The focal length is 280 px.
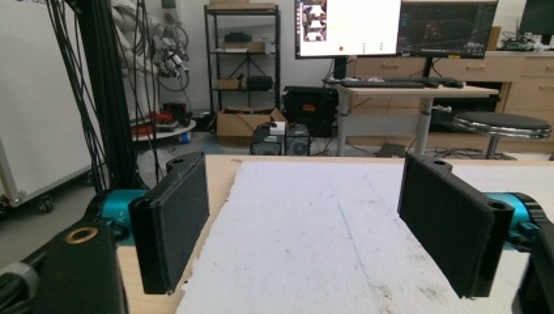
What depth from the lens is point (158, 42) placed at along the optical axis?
2716mm

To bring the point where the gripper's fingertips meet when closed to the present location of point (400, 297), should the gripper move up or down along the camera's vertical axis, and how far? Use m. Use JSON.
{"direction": "down", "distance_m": 0.093}

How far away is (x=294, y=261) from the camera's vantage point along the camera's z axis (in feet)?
0.783

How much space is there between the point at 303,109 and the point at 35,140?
2059mm

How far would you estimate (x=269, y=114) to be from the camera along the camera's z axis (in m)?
2.654

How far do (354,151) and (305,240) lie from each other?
2329mm

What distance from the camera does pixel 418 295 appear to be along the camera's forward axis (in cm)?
20.3

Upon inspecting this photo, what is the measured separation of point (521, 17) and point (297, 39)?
229.3 centimetres

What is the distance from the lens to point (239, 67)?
319.9 cm

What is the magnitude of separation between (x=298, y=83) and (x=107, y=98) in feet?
7.619

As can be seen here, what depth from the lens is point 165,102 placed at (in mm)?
3197

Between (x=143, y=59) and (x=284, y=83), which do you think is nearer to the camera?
(x=143, y=59)

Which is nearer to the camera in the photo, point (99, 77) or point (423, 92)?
point (99, 77)

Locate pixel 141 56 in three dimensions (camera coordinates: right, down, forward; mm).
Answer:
(-1156, -851, 2406)

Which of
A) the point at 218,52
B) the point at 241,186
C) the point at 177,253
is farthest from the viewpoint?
the point at 218,52

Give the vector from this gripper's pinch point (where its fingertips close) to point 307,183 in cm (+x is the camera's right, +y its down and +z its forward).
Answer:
(3.1, 2.9, 26.8)

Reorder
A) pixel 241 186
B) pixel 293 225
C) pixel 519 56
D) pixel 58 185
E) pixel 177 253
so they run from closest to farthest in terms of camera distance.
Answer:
1. pixel 177 253
2. pixel 293 225
3. pixel 241 186
4. pixel 58 185
5. pixel 519 56

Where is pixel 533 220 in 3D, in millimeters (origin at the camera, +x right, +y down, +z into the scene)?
(63, 16, 70)

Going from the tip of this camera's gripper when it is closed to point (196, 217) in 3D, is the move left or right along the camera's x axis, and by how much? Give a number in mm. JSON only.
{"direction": "left", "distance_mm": 36}

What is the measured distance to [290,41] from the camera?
2.995 meters

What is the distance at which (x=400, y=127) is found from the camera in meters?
1.963

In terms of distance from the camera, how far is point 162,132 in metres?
2.581

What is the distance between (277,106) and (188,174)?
9.898 feet

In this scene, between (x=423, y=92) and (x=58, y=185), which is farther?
(x=58, y=185)

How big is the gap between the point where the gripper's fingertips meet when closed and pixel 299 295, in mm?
130

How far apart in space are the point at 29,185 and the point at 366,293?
1.819m

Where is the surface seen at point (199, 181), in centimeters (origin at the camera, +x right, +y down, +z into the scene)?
(-2.6, 0.8, 9.6)
